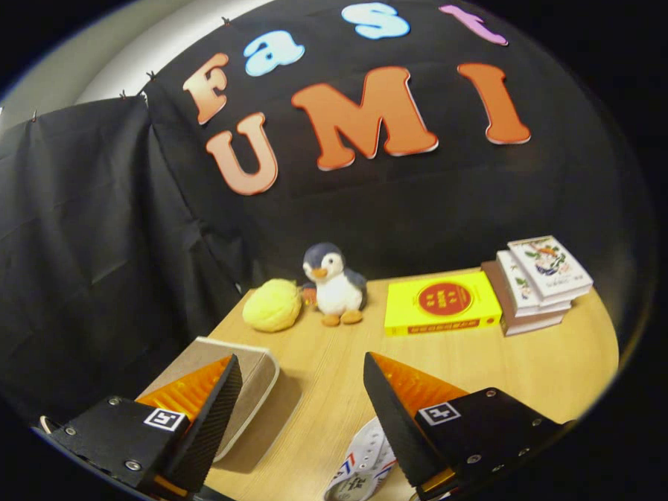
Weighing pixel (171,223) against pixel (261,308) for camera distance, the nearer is pixel (261,308).
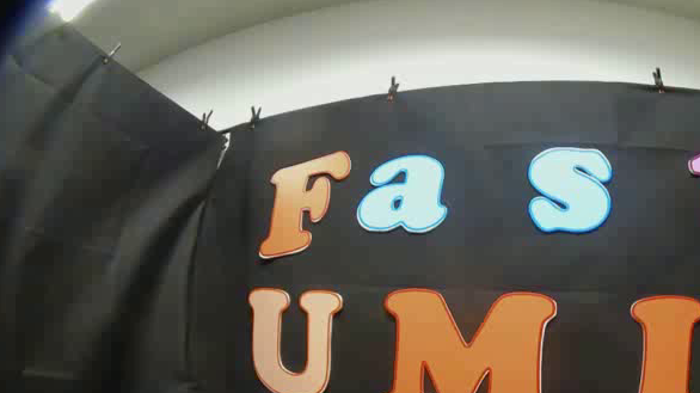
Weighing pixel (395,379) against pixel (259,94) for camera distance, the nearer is pixel (395,379).
